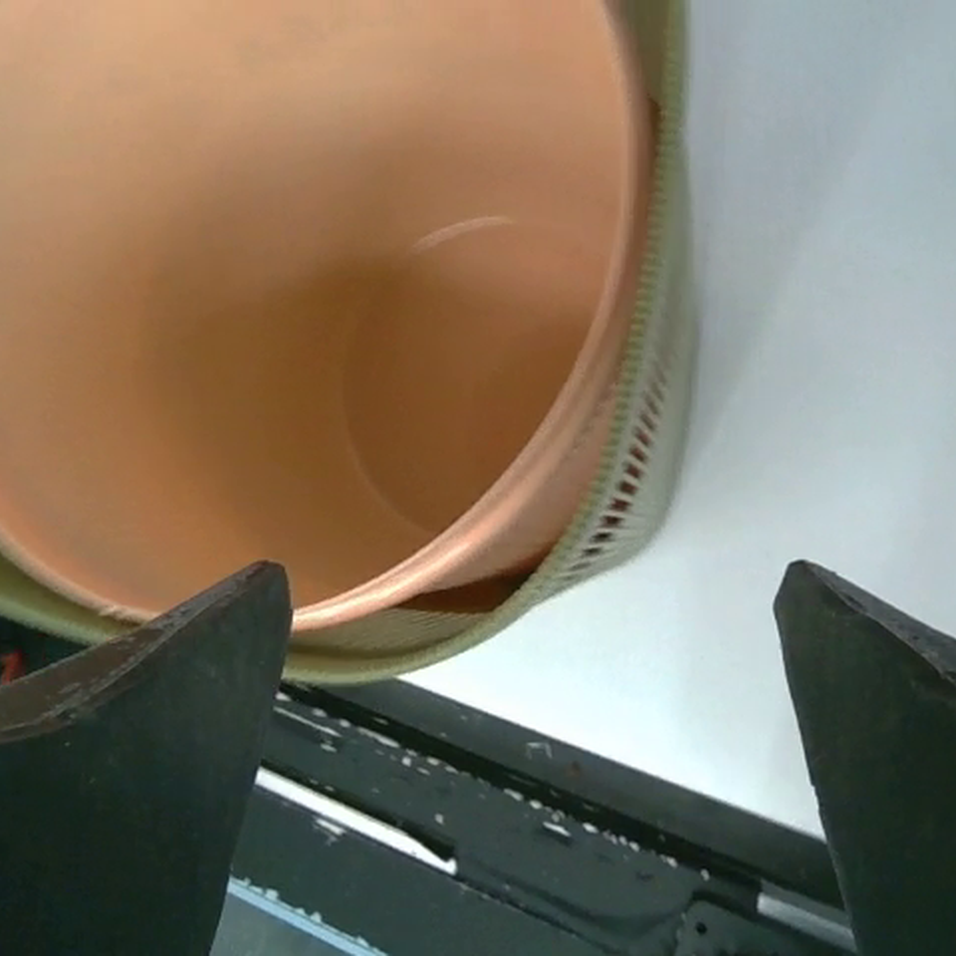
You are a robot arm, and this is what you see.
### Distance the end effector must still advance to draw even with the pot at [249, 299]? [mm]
235

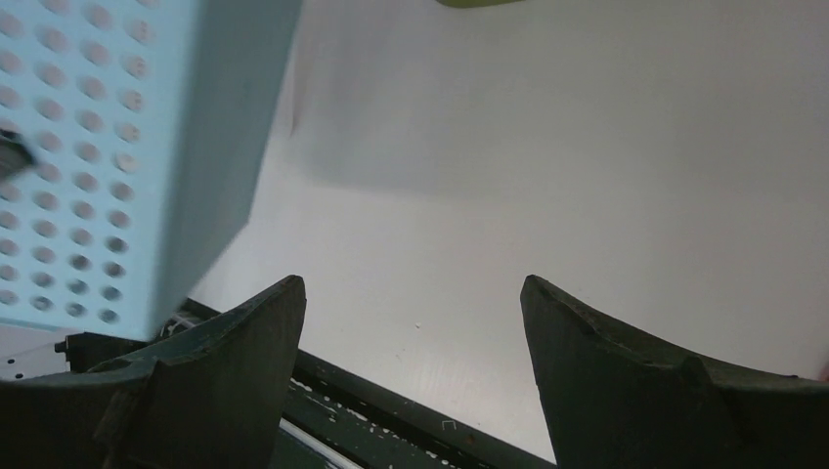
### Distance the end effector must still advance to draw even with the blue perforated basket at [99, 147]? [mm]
74

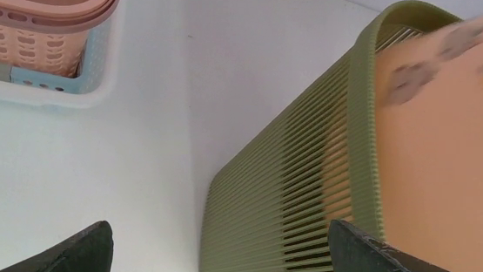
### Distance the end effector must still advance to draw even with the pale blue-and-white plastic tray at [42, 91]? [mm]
193

